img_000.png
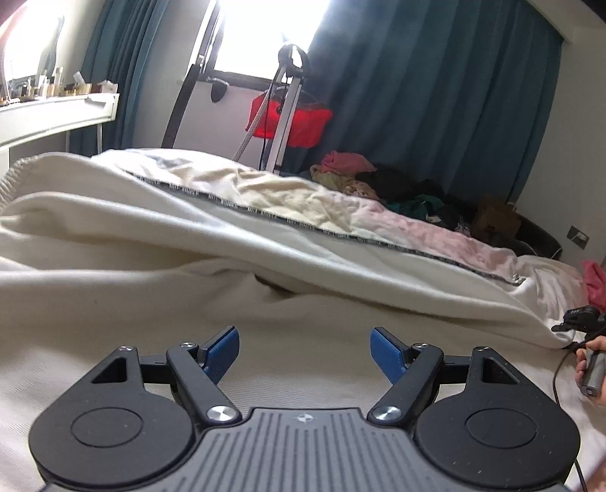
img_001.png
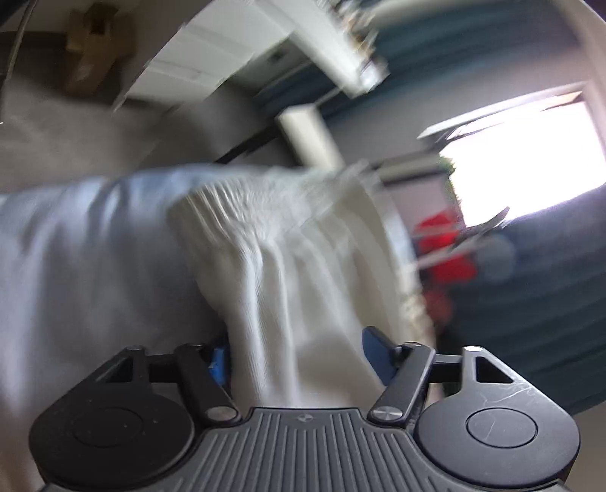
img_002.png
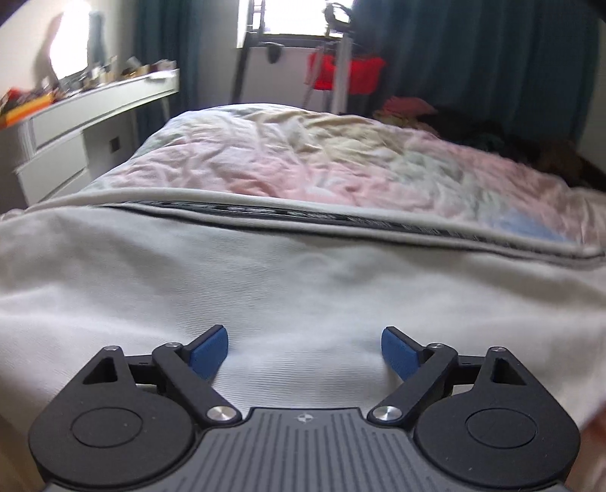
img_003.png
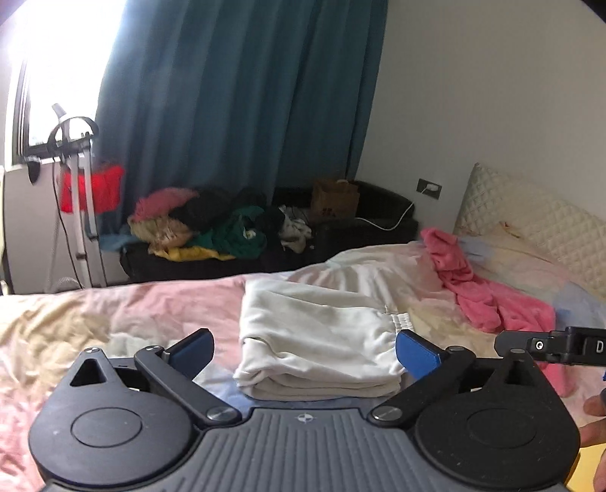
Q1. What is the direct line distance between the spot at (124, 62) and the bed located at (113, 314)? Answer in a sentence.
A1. A string stretched from the spot at (124, 62) to the bed located at (113, 314) would measure 139.9 cm.

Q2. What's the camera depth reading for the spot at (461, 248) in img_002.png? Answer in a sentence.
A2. The camera depth at the spot at (461, 248) in img_002.png is 26.1 cm.

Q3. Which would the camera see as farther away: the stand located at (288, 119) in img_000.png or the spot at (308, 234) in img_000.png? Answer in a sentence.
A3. When the stand located at (288, 119) in img_000.png and the spot at (308, 234) in img_000.png are compared by camera distance, the farther is the stand located at (288, 119) in img_000.png.

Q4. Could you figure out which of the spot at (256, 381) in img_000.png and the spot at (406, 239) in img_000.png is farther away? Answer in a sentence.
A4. When the spot at (256, 381) in img_000.png and the spot at (406, 239) in img_000.png are compared by camera distance, the farther is the spot at (406, 239) in img_000.png.

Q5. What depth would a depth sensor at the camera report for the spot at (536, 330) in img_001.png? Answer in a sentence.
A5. The estimated depth of the spot at (536, 330) in img_001.png from the camera is 146.8 cm.

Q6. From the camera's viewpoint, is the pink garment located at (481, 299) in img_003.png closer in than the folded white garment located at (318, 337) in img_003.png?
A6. No.

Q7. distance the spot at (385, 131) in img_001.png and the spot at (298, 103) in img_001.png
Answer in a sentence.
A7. The straight-line distance between the spot at (385, 131) in img_001.png and the spot at (298, 103) in img_001.png is 61.6 cm.

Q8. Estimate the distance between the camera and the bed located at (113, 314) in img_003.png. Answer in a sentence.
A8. The distance from the camera to the bed located at (113, 314) in img_003.png is 53.5 cm.

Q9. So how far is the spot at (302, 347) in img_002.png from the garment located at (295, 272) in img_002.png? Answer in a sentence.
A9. The straight-line distance between the spot at (302, 347) in img_002.png and the garment located at (295, 272) in img_002.png is 6.7 cm.

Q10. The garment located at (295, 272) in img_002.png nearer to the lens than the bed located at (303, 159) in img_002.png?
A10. Yes.

